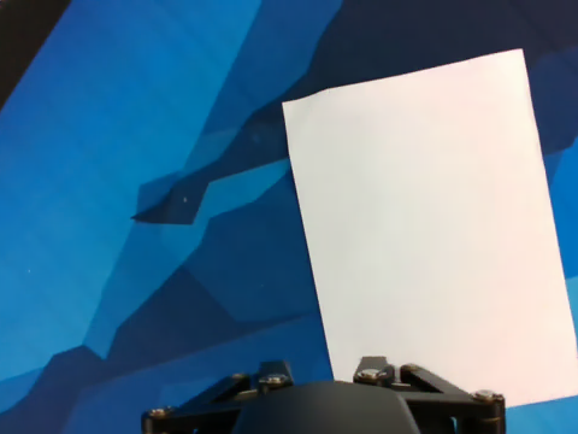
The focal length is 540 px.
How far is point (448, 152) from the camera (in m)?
0.467
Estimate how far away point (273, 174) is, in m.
0.477
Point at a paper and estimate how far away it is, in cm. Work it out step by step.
Position in the image: (418, 172)
Opposite edges: (312, 265), (553, 221)
Span in the image = √((553 − 312)² + (265 − 221)²) = 245 px
Physical span ≈ 21.0 cm
Distance from the camera = focal length × physical span / span in the image = 540 × 21.0 / 245 = 46.3 cm
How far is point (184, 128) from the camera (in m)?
0.478
